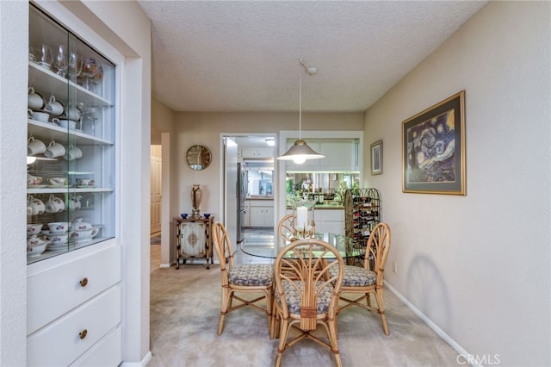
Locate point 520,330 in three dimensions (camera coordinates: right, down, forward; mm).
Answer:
(1415, 848, 1459)

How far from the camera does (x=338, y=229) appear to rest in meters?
4.43

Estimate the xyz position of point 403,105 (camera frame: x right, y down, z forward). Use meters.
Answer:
(1.46, -0.89, 2.88)

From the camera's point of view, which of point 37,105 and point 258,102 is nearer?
point 37,105

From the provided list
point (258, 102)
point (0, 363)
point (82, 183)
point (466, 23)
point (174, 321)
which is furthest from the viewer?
point (258, 102)

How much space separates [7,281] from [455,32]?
3053 mm

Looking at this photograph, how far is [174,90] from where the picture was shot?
130 inches

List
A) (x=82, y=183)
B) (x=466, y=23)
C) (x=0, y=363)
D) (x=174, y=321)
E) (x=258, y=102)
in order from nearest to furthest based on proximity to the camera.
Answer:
(x=0, y=363)
(x=82, y=183)
(x=466, y=23)
(x=174, y=321)
(x=258, y=102)

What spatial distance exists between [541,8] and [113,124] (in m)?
2.57

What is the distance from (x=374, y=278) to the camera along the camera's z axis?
218 centimetres

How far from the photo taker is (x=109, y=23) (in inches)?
55.6

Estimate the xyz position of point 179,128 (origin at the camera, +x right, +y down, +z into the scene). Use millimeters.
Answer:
(-1635, -931, 4301)

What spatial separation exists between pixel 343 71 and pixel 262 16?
1235mm

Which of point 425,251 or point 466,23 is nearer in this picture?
point 466,23

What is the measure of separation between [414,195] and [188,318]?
2594mm

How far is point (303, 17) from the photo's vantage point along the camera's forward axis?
72.1 inches

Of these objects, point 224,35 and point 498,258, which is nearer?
point 498,258

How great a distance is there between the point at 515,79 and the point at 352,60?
1321mm

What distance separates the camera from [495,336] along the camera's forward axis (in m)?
1.62

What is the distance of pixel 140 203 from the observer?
1.73 m

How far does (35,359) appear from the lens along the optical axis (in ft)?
3.65

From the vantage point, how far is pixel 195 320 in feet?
7.90

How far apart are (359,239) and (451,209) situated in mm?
1745
